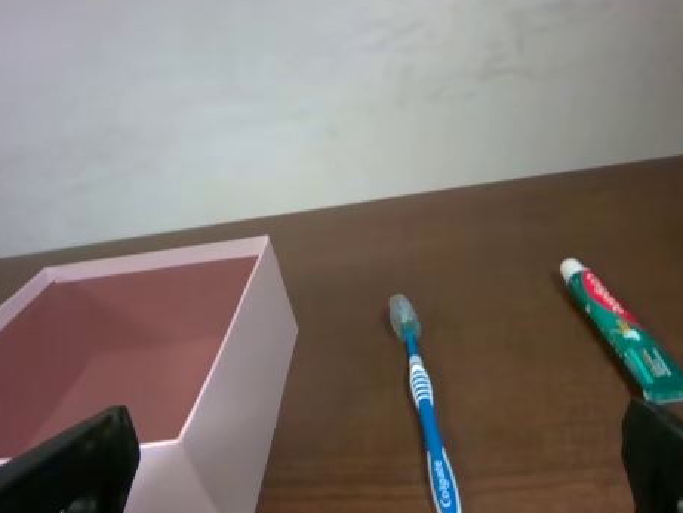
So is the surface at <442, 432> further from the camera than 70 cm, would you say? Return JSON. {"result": false}
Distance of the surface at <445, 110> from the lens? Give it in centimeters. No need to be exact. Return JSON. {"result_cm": 56}
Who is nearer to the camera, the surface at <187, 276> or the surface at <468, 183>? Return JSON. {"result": "surface at <187, 276>"}
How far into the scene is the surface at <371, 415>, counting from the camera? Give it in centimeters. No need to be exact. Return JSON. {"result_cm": 32}
